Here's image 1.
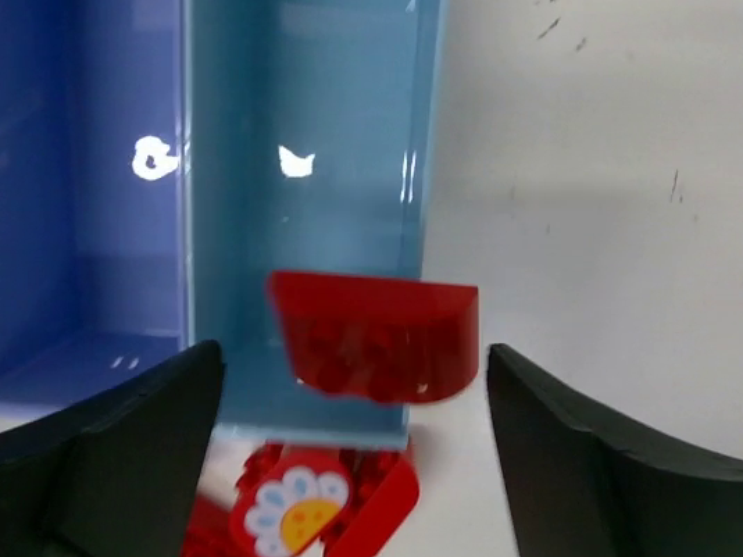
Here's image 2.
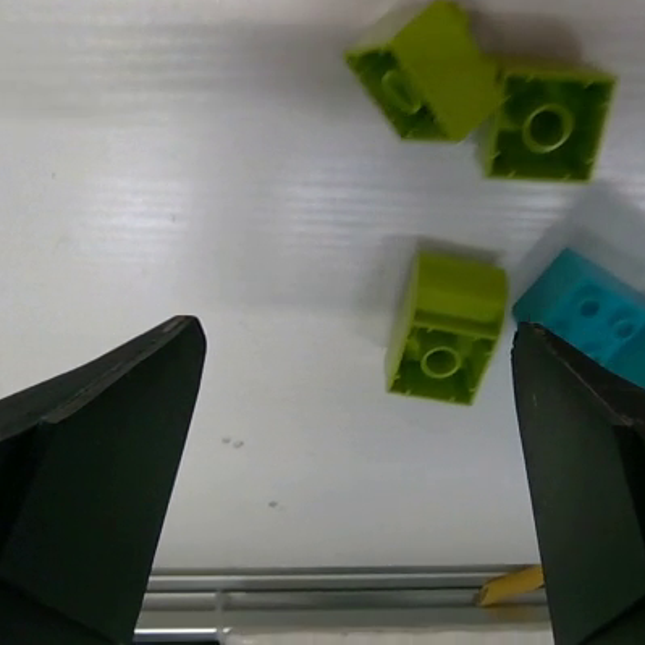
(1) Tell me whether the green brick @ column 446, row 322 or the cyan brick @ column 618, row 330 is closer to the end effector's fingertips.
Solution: The green brick.
